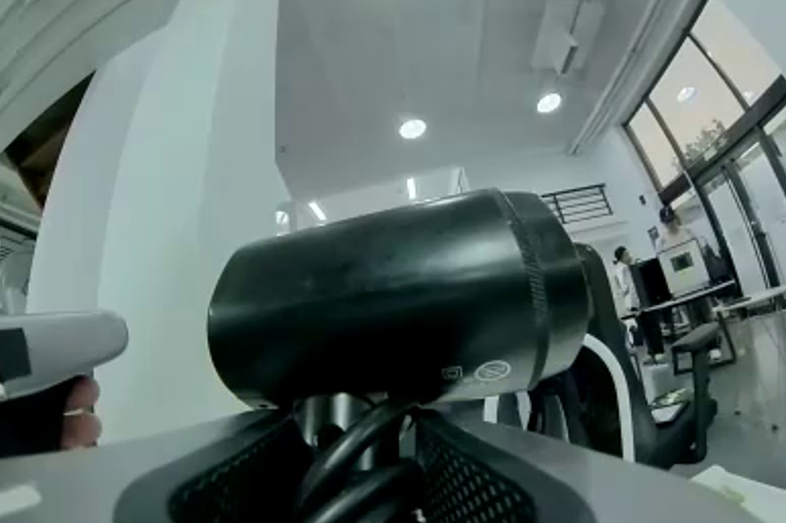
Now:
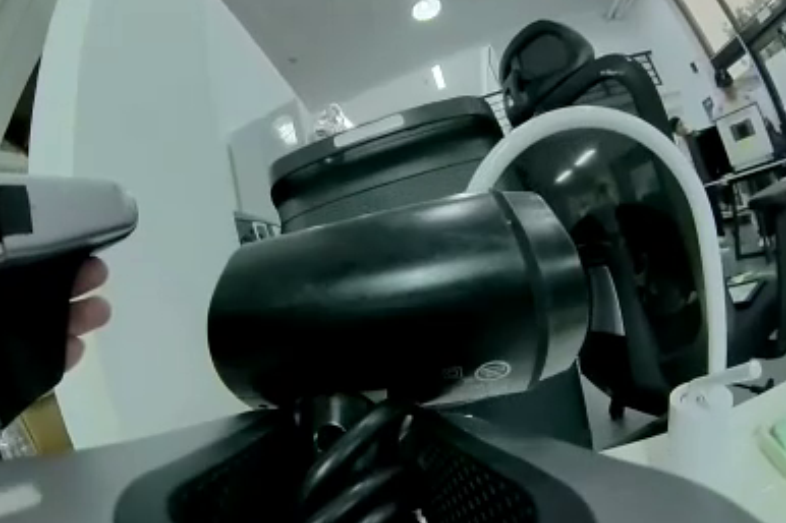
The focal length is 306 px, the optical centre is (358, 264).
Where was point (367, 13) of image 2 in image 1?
[360, 124]
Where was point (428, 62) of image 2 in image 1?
[405, 175]
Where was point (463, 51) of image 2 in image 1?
[437, 170]
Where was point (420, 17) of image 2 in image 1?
[405, 135]
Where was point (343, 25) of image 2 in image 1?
[336, 130]
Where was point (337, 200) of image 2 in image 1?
hidden
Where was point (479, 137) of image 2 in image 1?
hidden
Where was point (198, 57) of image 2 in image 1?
[268, 191]
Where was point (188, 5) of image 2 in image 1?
[264, 137]
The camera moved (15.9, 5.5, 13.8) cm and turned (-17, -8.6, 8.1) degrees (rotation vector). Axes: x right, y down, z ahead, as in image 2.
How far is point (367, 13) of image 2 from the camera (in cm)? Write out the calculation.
Match in image 1: (360, 124)
Lens distortion: too large to triangulate
Depth by eye ≈ 445.6 cm
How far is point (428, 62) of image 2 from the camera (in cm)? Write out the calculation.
Match in image 1: (405, 175)
Lens distortion: too large to triangulate
Depth by eye ≈ 557.6 cm
